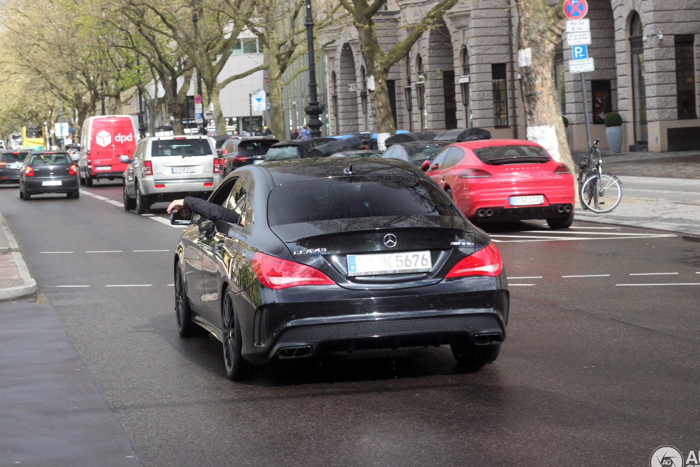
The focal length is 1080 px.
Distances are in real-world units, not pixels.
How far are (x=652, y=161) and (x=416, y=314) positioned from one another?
26.9 metres

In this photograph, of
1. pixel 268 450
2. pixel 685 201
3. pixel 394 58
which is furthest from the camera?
pixel 394 58

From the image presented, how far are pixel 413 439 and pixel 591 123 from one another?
3699 cm

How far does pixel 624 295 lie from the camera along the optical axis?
984 cm

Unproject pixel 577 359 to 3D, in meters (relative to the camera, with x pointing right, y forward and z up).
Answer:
(1.49, 7.11, -0.83)

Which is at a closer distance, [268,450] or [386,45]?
[268,450]

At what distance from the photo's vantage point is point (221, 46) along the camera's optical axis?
52070mm

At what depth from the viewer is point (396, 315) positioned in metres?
6.19

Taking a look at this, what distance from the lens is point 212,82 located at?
4939cm

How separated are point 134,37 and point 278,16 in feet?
40.8

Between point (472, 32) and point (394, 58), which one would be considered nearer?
point (394, 58)

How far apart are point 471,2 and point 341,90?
2139 centimetres

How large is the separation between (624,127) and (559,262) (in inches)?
1041

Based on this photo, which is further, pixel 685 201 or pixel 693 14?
pixel 693 14

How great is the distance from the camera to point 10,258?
14.7 metres

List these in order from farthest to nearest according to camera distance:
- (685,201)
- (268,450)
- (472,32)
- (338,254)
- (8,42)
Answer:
(8,42), (472,32), (685,201), (338,254), (268,450)

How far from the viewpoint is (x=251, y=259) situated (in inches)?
252

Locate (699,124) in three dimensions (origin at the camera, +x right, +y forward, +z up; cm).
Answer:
(1117, 3461, 347)

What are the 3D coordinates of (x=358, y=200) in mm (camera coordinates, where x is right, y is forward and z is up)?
(56, 6749, 204)

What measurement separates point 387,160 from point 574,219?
38.1 ft

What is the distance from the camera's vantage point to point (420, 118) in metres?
54.3

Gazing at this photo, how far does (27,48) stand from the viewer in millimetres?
68017

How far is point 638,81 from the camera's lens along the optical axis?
120 feet
